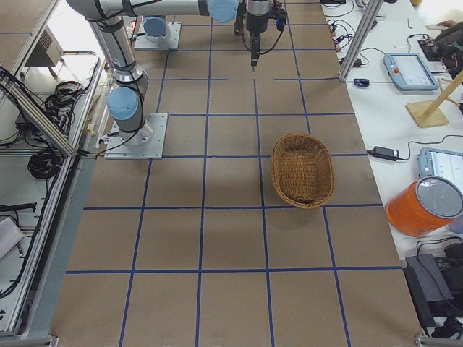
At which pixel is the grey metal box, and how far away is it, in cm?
(48, 52), 218.5 cm
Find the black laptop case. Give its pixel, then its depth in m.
(435, 284), 0.901 m
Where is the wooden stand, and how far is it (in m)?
(426, 113), 1.370 m
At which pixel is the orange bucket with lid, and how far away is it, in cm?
(426, 205), 91.9 cm
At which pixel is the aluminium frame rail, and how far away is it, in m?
(370, 15), 1.102 m
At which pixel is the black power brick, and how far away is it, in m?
(377, 151), 1.266 m
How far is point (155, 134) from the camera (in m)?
1.220
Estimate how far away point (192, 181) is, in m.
1.121
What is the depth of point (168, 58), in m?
1.505
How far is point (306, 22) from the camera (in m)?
1.686
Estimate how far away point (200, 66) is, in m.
1.471
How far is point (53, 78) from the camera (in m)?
2.368
